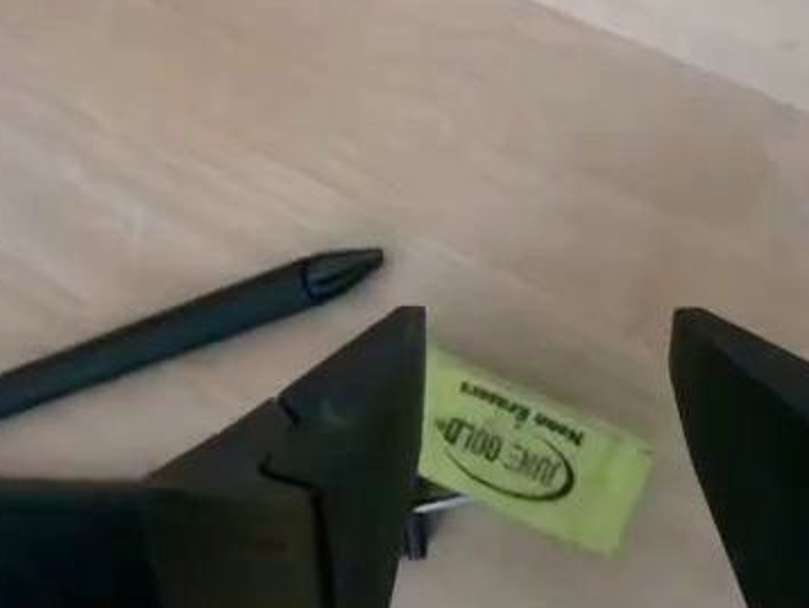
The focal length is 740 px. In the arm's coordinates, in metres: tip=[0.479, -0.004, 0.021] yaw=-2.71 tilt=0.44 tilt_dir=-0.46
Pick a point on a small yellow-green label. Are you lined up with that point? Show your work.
Small yellow-green label: at (526, 452)
Where the gripper would land: (572, 312)
Gap right in the picture: about -0.006 m
Gap up in the picture: about -0.023 m
Picture right, in the arm's axes = (cos(yaw), sin(yaw)) = (cos(-2.71), sin(-2.71)) = (-0.908, -0.418)
Picture up, in the arm's axes = (-sin(yaw), cos(yaw)) = (0.418, -0.908)
Move = gap right * picture right + gap up * picture up = -0.006 * (-0.908, -0.418) + (-0.023) * (0.418, -0.908) = (-0.004, 0.023) m
Goal = tip + move = (0.479, -0.004) + (-0.004, 0.023) = (0.475, 0.019) m
Length of the move = sqrt((-0.004)^2 + 0.023^2) = 0.023 m
Lined up (within 0.02 m)? 0.023 >= 0.02, so no
